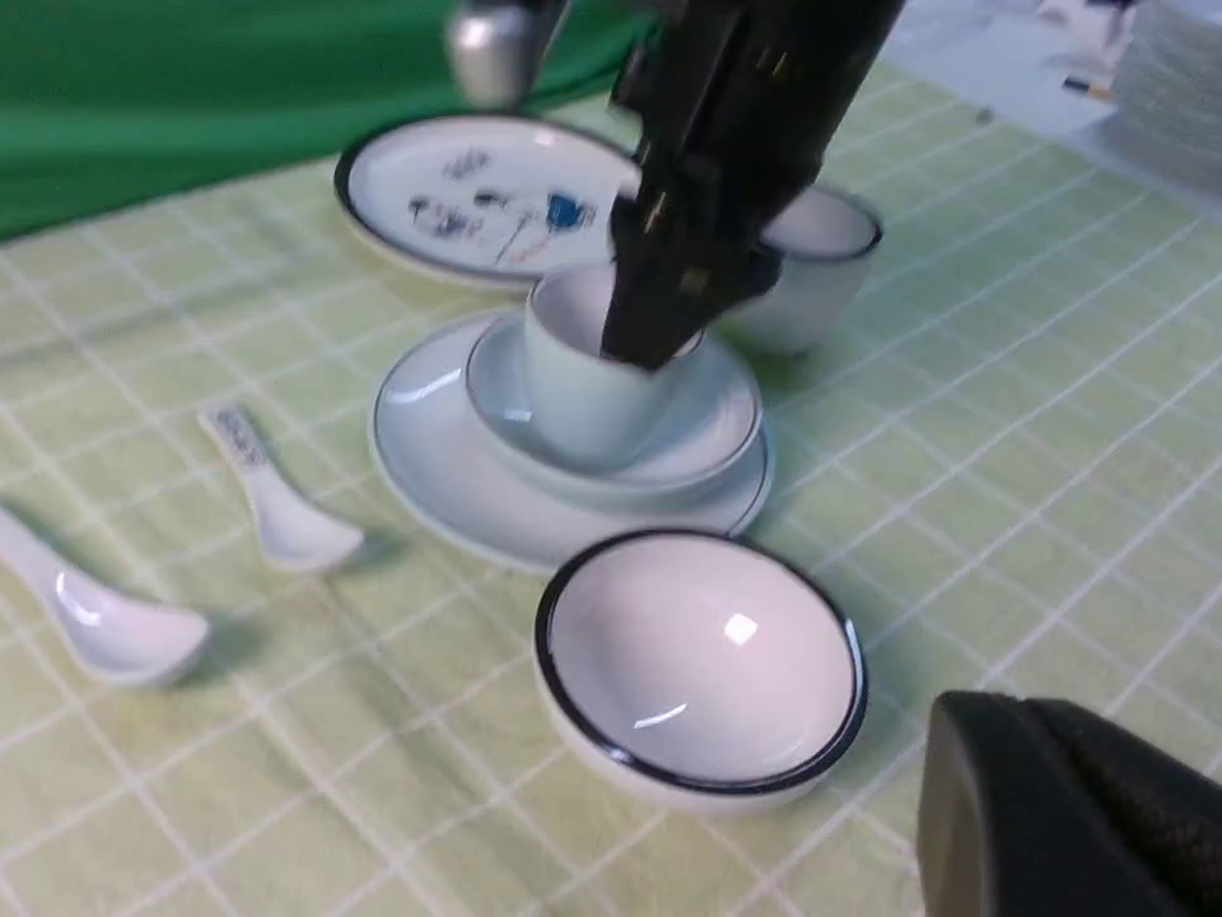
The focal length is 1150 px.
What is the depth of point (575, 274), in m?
0.48
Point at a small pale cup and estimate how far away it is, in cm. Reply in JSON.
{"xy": [598, 399], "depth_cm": 44.6}
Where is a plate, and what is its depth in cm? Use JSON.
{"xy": [485, 511], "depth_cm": 47.8}
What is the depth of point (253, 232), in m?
0.62
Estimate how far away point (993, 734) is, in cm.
10.3
